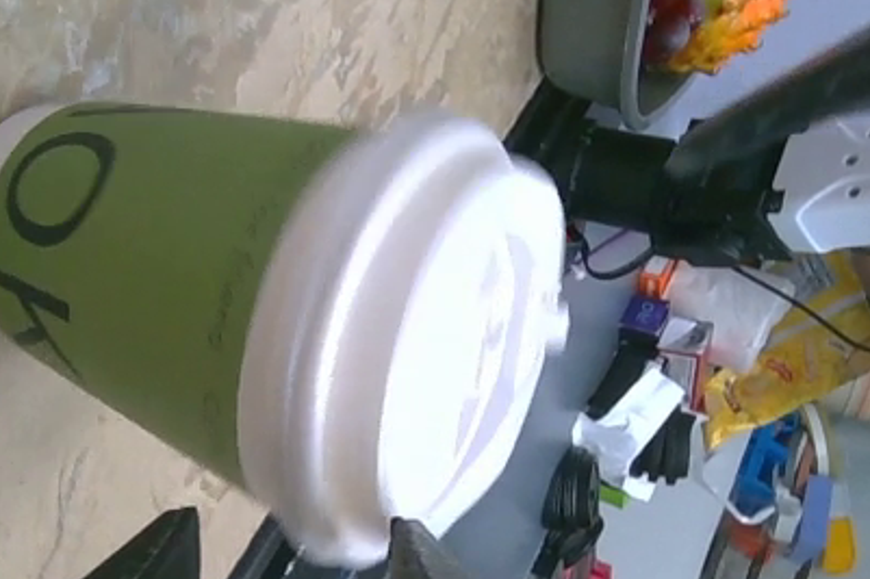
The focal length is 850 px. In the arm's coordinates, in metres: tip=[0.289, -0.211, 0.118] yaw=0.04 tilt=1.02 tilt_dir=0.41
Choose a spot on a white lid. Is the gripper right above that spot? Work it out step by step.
White lid: at (406, 317)
Where the gripper would land: (290, 523)
Error right in the picture: about 0.014 m
Error up in the picture: about 0.036 m
Picture right, in the arm's axes = (cos(yaw), sin(yaw)) = (cos(0.04), sin(0.04)) = (0.999, 0.040)
Picture up, in the arm's axes = (-sin(yaw), cos(yaw)) = (-0.040, 0.999)
Move = error right * picture right + error up * picture up = 0.014 * (0.999, 0.040) + 0.036 * (-0.040, 0.999) = (0.013, 0.037) m
New position = tip + move = (0.289, -0.211) + (0.013, 0.037) = (0.302, -0.174) m
Distance to move = sqrt(0.013^2 + 0.037^2) = 0.039 m
Lined up (within 0.02 m)? 0.039 >= 0.02, so no
